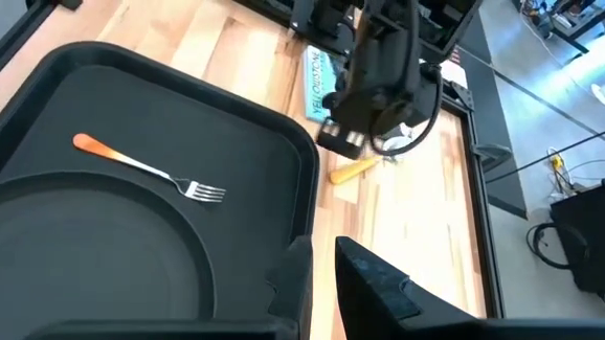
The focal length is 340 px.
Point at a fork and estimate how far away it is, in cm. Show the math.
Location: (194, 189)
Opposite edges: (73, 140), (222, 200)
Apparent size = √((222 − 73)² + (200 − 140)²) = 161 px
True size ≈ 17.7 cm
Distance = focal length × true size / apparent size = 340 × 17.7 / 161 = 37.4 cm
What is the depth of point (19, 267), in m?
0.304
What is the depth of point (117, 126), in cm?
40.4
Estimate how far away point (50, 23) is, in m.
0.425
